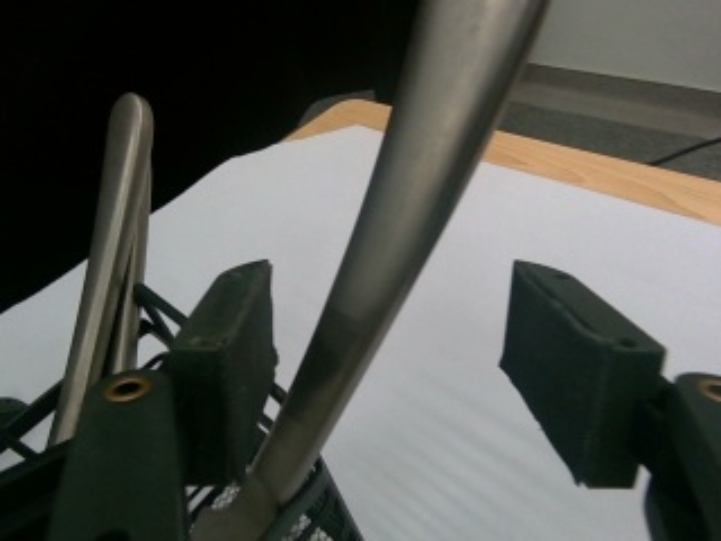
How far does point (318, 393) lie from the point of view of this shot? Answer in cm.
roughly 7.2 cm

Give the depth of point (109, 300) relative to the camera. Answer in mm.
roughly 133 mm

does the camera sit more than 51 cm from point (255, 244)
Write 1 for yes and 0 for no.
0

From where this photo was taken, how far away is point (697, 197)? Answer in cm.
roughly 36.1 cm

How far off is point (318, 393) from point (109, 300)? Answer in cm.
roughly 8.8 cm

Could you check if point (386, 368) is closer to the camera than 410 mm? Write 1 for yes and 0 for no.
1

